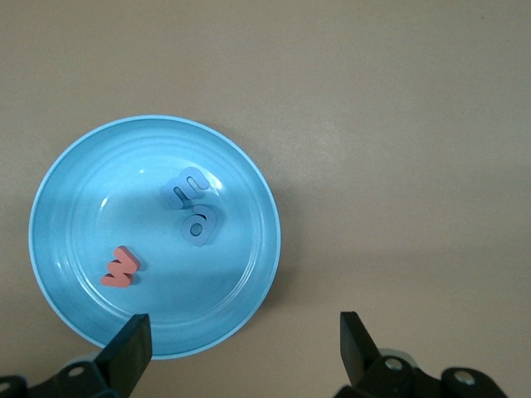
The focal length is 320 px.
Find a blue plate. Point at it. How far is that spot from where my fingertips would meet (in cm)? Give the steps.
Where the fingertips would meet: at (246, 317), depth: about 16.4 cm
Blue plate: at (100, 201), depth: about 27.1 cm
Ahead = object depth - fingertip depth = 27.1 - 16.4 = 10.7 cm
Right of the fingertips: about -13.0 cm
Down from the fingertips: about -5.9 cm
Straight-line distance = sqrt(ahead^2 + right^2 + down^2) = sqrt(10.7^2 + (-13.0)^2 + (-5.9)^2) = 17.8 cm
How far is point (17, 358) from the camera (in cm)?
27.7
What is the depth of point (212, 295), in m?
0.279
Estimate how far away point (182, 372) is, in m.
0.288
